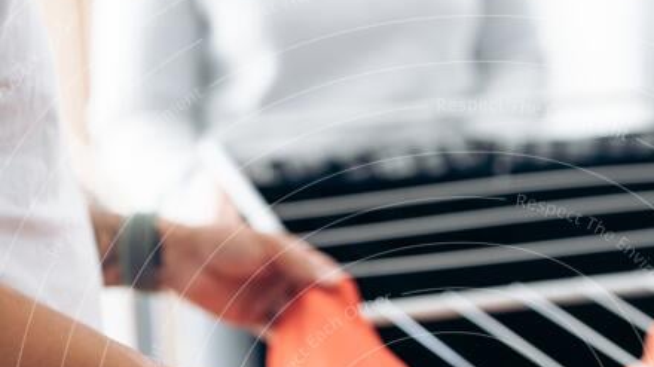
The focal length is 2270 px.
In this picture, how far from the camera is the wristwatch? 2.05m or so.
